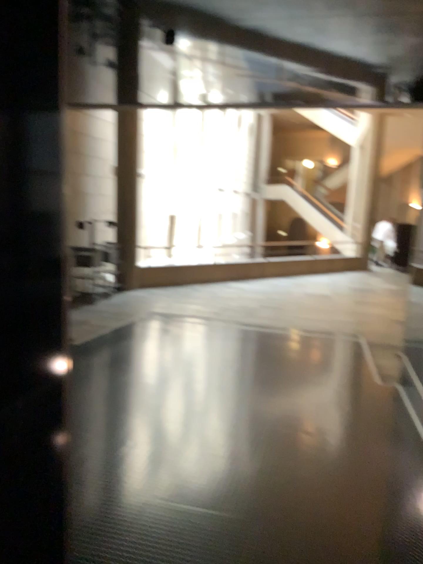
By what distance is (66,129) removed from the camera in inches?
43.5

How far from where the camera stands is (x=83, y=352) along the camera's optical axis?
123 cm

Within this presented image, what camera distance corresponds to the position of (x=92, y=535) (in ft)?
7.48

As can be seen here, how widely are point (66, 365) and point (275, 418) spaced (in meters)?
3.01

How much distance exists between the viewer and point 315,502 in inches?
107

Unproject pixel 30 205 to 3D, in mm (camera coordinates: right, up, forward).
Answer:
(-390, 162, 1025)

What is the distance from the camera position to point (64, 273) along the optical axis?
1118 millimetres

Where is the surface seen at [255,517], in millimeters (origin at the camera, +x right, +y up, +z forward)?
(228, -1254, 2521)

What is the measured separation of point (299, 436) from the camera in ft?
11.8

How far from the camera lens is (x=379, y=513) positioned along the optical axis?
2650 mm

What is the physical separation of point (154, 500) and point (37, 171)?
215 cm

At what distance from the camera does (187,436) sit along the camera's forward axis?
350 centimetres

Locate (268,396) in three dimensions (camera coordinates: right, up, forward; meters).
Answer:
(0.51, -1.06, 4.35)

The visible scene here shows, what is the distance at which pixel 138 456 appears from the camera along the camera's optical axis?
3.10 meters

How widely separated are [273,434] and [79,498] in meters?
1.59
